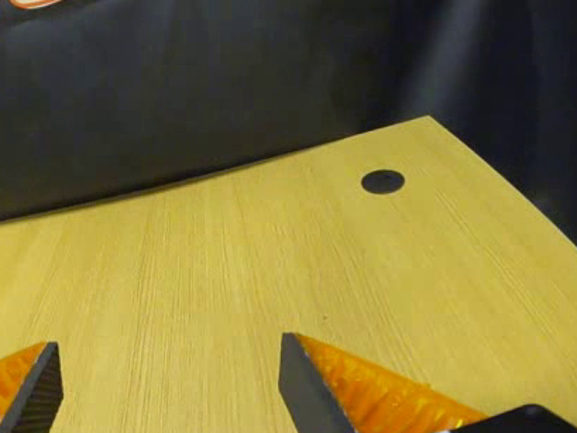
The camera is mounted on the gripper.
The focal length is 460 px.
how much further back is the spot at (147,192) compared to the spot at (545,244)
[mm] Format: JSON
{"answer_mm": 217}
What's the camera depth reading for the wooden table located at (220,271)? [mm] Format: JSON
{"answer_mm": 492}
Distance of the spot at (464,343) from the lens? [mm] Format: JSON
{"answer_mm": 360}
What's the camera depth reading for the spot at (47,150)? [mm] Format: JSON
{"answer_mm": 561}
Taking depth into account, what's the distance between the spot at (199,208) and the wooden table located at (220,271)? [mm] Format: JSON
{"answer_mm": 140}
